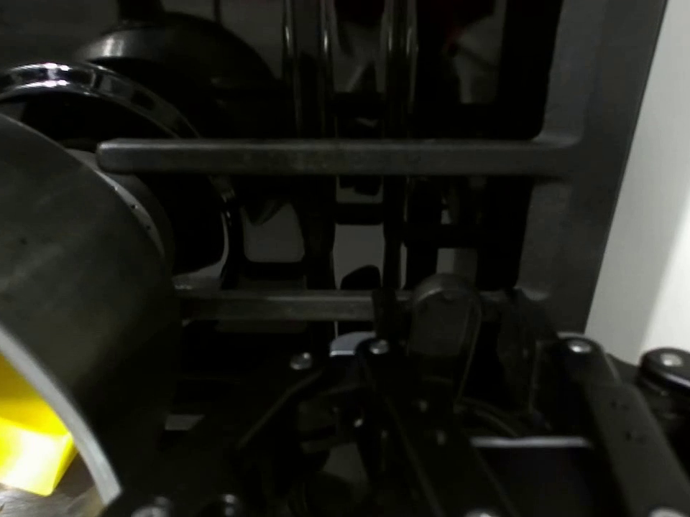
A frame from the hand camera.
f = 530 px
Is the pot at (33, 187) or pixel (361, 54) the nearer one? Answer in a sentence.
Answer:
In this photo, of the pot at (33, 187) and pixel (361, 54), the one closer to the camera is the pot at (33, 187).
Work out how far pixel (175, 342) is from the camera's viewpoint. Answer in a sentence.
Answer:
Pixel (175, 342) lies at roughly 153mm from the camera.
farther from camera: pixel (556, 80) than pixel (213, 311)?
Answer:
no
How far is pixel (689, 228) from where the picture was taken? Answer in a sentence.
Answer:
The range from the camera to pixel (689, 228) is 194mm.
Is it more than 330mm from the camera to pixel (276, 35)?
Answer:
no
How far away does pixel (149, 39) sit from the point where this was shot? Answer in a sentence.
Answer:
Pixel (149, 39) sits 196mm from the camera.
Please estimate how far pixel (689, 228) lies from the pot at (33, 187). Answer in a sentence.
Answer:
The 3D distance between pixel (689, 228) and the pot at (33, 187) comes to 211mm.
